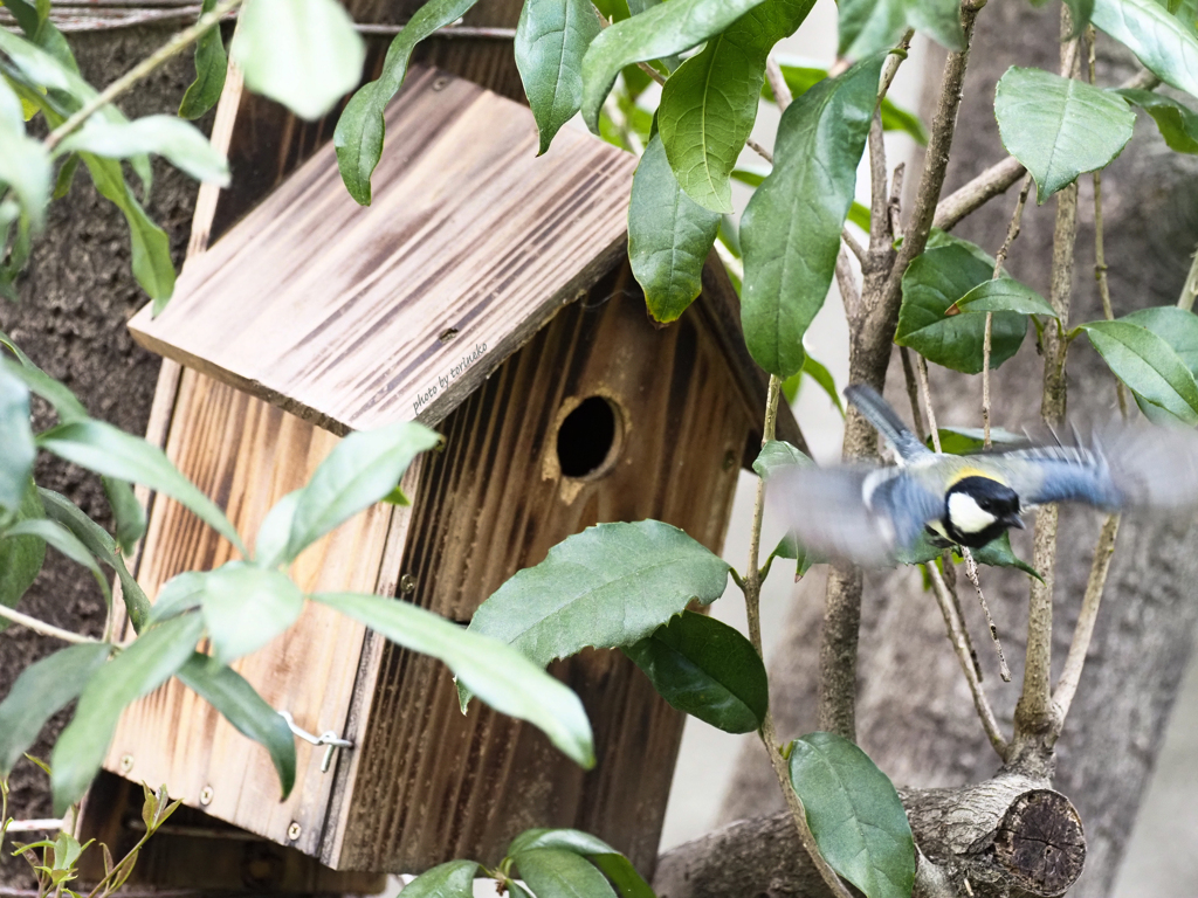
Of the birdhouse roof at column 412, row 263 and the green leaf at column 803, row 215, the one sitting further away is the birdhouse roof.
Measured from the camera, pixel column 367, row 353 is 71.4 cm away.
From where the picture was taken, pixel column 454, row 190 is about 77.5 cm away.
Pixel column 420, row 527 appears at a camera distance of 72.6 cm.
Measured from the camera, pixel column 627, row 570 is 63.9 cm away.
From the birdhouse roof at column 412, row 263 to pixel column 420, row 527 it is 10.5 cm.
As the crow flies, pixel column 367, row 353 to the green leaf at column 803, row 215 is 19.6 cm.
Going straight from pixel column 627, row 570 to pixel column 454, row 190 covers 21.0 cm.
